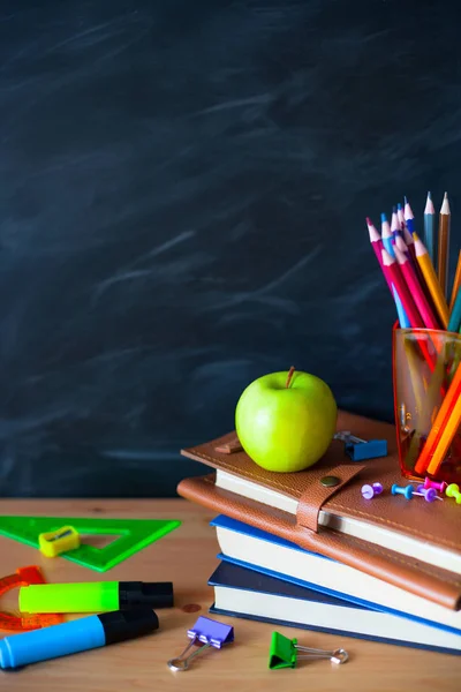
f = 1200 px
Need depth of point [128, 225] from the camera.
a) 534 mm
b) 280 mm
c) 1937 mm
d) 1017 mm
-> d) 1017 mm
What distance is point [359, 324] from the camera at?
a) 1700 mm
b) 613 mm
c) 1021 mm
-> c) 1021 mm
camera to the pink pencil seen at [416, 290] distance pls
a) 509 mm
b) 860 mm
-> b) 860 mm
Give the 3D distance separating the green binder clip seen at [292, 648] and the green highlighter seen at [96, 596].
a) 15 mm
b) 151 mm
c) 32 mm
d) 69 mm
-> b) 151 mm
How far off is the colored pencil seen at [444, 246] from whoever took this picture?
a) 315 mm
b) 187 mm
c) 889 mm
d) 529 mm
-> c) 889 mm
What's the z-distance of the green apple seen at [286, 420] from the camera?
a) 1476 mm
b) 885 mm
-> b) 885 mm
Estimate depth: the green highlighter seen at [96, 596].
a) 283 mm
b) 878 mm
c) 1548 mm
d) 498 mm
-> b) 878 mm
